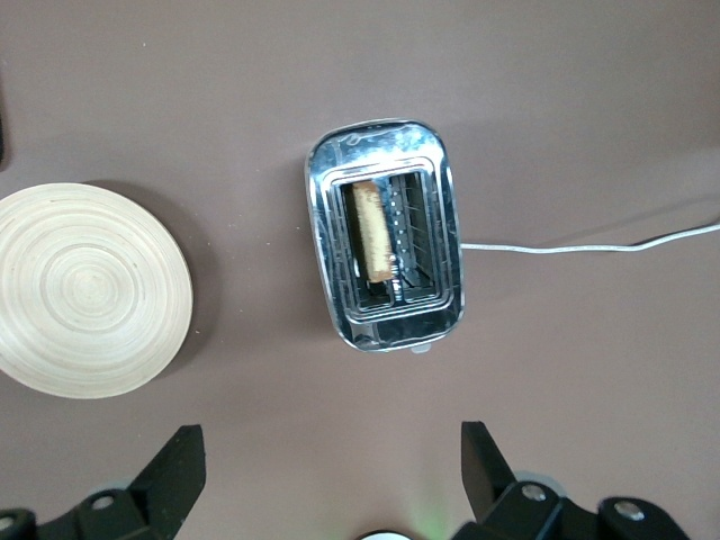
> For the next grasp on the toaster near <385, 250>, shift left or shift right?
right
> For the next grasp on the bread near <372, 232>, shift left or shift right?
right
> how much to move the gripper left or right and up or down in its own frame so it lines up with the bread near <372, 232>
right: 24mm and up: 66mm
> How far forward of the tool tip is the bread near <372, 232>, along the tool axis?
311mm
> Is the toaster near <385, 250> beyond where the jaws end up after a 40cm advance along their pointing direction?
no
